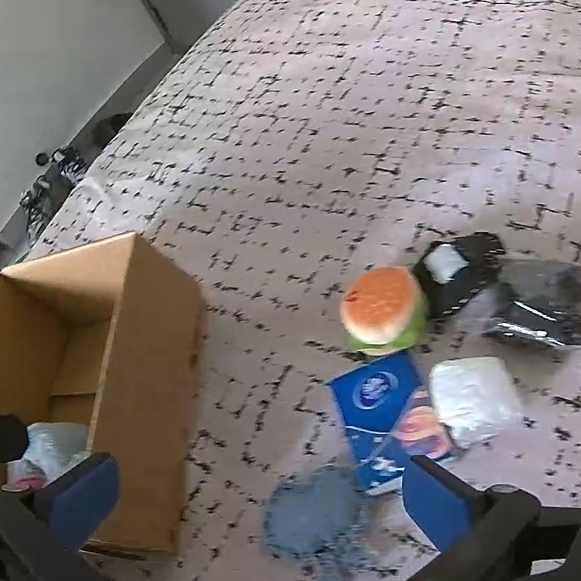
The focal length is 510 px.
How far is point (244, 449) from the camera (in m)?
0.330
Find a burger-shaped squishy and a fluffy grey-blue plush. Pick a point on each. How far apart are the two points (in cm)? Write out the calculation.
Burger-shaped squishy: pixel (384, 311), depth ~ 29.2 cm
Fluffy grey-blue plush: pixel (315, 517), depth ~ 27.0 cm
Offset across the image ~ 12.2 cm
Depth offset = 29.2 - 27.0 = 2.2 cm
Distance = sqrt(offset across the image**2 + depth offset**2) = sqrt(12.2**2 + 2.2**2) = 12.4 cm
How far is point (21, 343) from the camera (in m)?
0.397
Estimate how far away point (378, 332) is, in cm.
28.9
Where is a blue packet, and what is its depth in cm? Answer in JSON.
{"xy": [388, 413], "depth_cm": 27.3}
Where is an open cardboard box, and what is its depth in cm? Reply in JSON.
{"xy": [148, 365], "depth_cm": 31.1}
